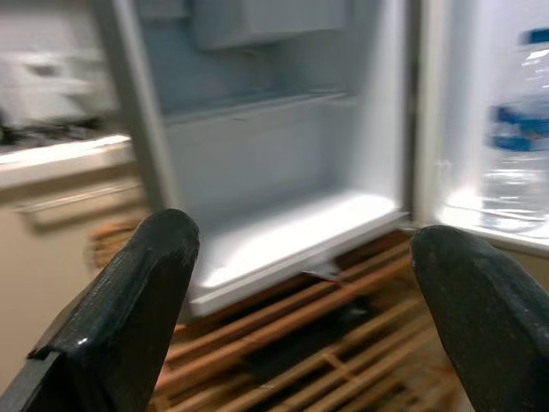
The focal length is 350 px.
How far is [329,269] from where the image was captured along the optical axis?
0.52m

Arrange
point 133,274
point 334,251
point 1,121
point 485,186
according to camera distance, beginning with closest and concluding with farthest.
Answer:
point 133,274 → point 485,186 → point 334,251 → point 1,121

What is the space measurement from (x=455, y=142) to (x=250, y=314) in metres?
0.34

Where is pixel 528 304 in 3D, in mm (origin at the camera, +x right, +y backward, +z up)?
(45, -63, -18)

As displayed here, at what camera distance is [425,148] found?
0.47 metres

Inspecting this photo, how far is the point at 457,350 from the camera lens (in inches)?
3.08

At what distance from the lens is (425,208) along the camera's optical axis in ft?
1.63

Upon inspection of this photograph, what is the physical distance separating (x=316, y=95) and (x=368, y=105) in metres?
0.11

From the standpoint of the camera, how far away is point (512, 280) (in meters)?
0.07

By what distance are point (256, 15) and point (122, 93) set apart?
24.5cm

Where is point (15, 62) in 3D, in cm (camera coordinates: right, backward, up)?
(-63.6, -84.6, 35.1)

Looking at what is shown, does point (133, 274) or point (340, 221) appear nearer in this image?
point (133, 274)

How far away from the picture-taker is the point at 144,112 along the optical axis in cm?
32.8

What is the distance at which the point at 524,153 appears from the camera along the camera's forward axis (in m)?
0.35

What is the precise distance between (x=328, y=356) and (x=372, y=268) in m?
0.16

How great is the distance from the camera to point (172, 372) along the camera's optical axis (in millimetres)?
381

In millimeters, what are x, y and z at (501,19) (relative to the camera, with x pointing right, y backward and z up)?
(246, -386, 207)

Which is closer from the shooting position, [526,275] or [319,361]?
[526,275]

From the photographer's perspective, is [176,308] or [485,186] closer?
[176,308]

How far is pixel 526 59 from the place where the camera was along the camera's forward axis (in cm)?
33.0

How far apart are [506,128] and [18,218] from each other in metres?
0.79

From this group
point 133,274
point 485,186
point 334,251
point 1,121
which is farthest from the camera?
point 1,121

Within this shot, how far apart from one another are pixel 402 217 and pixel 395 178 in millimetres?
63
